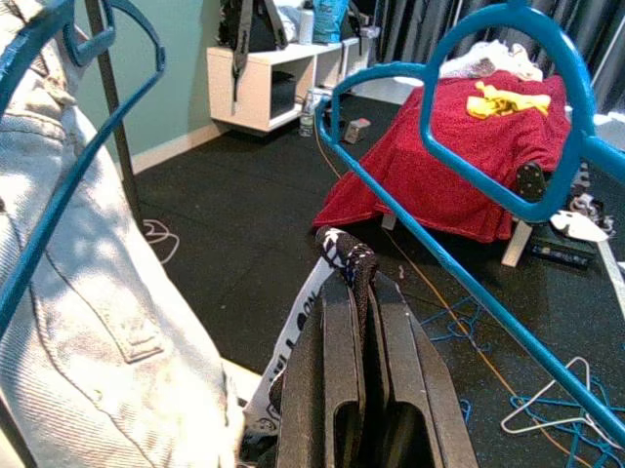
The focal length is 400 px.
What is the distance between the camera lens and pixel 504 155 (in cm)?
109.4

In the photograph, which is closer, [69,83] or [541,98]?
[69,83]

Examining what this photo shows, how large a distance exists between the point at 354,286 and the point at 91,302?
0.579ft

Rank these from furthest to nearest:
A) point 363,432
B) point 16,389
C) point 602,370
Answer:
point 602,370, point 16,389, point 363,432

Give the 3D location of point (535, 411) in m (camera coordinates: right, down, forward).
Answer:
(0.513, 0.418, 0.907)

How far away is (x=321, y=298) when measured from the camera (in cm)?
8.8

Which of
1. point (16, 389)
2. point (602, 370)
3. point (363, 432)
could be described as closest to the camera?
point (363, 432)

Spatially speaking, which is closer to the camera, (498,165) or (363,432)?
(363,432)

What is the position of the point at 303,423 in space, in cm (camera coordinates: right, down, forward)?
(-0.2, 3.2, 6.6)

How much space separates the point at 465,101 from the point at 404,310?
134.3 cm

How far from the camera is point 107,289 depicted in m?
0.227

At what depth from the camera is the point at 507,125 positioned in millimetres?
1139

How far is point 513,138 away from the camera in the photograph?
1.111 m

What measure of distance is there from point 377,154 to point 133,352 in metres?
1.085

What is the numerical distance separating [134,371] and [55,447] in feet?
0.174

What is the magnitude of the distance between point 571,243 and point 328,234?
152.5 cm

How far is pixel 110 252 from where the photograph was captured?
0.789 feet

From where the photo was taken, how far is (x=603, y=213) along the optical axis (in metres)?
1.569

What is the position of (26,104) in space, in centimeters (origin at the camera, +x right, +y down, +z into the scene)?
(-12.6, -5.5, 17.5)

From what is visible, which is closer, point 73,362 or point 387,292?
point 387,292

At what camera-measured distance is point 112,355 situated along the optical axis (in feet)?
0.699

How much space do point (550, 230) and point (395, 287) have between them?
5.024 feet

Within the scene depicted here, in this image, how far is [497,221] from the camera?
1099 millimetres
